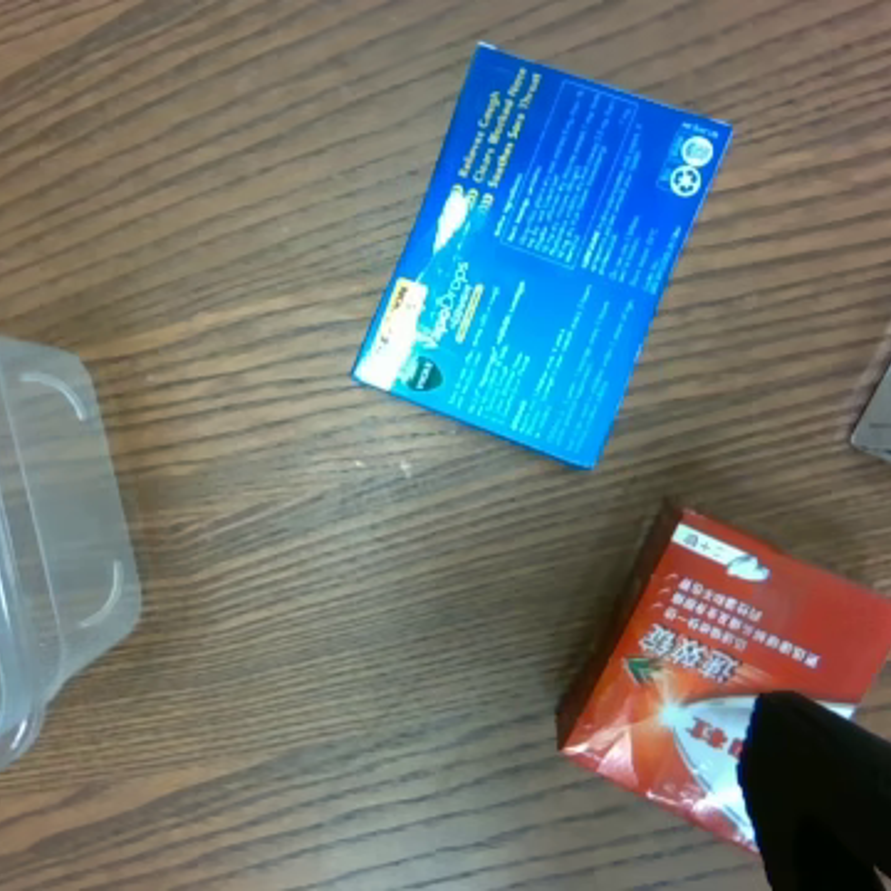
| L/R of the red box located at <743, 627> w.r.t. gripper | right |
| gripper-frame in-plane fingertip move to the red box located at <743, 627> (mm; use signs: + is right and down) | 117, 78 |
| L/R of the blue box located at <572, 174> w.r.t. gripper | right |
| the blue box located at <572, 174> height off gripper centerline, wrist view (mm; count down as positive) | -44 |
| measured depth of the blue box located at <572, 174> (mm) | 245 |
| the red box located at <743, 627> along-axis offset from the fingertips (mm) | 123 |
